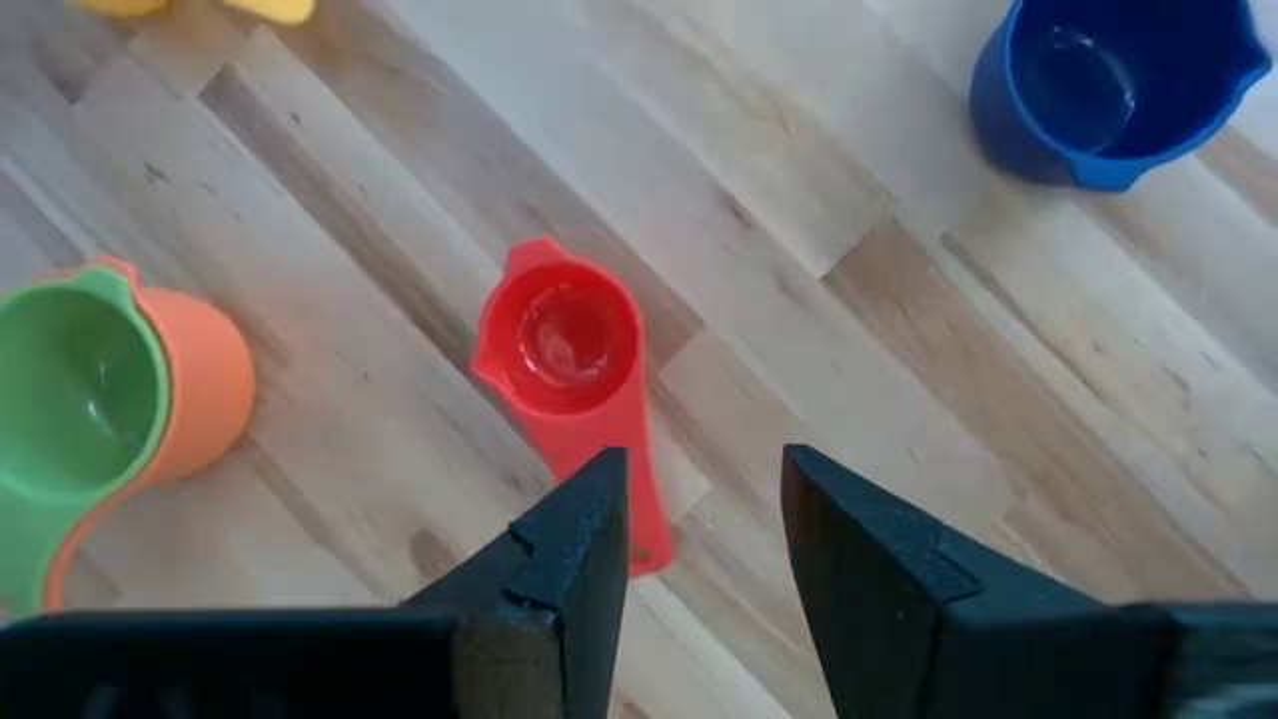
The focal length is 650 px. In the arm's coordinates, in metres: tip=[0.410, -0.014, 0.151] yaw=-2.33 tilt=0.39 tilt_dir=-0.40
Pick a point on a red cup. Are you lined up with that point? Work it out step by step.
Red cup: pixel (566, 358)
Where the gripper would land: (735, 412)
Error right in the image: about -0.067 m
Error up in the image: about 0.022 m
Image right, in the arm's axes = (cos(yaw), sin(yaw)) = (cos(-2.33), sin(-2.33)) = (-0.688, -0.725)
Image up, in the arm's axes = (-sin(yaw), cos(yaw)) = (0.725, -0.688)
Move = error right * image right + error up * image up = -0.067 * (-0.688, -0.725) + 0.022 * (0.725, -0.688) = (0.062, 0.033) m
Target = tip + move = (0.410, -0.014) + (0.062, 0.033) = (0.472, 0.019) m
Length of the move = sqrt(0.062^2 + 0.033^2) = 0.070 m
Lined up (within 0.02 m)? 0.070 >= 0.02, so no
